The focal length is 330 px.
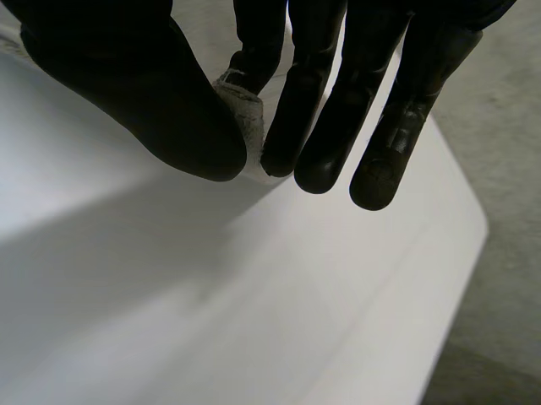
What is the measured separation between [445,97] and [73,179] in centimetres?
70.0

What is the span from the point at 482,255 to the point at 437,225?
304 mm

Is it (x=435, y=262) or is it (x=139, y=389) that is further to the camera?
(x=435, y=262)

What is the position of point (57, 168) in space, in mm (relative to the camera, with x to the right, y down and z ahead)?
(-142, -21, 223)

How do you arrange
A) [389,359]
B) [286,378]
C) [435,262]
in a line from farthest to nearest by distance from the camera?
[435,262], [389,359], [286,378]

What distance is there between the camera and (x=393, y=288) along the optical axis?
41.6 cm

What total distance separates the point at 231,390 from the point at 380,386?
18.5 centimetres

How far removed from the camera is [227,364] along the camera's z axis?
255 mm

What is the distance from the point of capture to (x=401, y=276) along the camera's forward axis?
436 mm

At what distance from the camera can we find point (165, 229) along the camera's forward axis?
0.257 m

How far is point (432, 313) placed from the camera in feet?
1.507

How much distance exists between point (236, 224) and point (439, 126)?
59.3cm

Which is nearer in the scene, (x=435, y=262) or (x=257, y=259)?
(x=257, y=259)

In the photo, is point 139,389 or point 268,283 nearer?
point 139,389

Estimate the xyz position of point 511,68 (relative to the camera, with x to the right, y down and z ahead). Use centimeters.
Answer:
(44.0, -23.6, 59.4)

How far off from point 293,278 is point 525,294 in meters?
0.689

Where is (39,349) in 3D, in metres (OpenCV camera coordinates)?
(-0.132, 0.087, 0.191)

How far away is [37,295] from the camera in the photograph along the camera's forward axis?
197 mm

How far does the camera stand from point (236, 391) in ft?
0.830

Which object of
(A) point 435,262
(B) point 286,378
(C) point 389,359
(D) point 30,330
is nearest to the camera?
(D) point 30,330

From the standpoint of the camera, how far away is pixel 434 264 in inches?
19.70

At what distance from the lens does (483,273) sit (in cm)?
76.7

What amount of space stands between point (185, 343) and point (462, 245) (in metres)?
0.538
